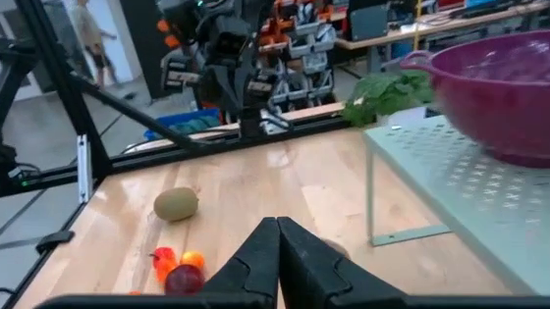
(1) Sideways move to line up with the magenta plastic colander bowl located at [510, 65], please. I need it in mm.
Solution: Right by 203 mm.
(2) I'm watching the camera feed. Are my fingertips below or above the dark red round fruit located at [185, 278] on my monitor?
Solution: Above.
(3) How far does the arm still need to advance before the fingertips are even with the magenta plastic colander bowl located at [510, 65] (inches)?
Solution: Approximately 6.8 in.
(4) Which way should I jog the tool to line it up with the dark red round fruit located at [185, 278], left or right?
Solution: Left.
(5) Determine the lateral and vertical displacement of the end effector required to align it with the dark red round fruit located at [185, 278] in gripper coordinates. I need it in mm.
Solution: Left by 75 mm, down by 171 mm.
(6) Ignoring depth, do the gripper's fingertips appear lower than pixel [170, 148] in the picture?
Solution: Yes.
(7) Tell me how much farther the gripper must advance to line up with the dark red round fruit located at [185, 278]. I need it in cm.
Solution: Approximately 18.9 cm.
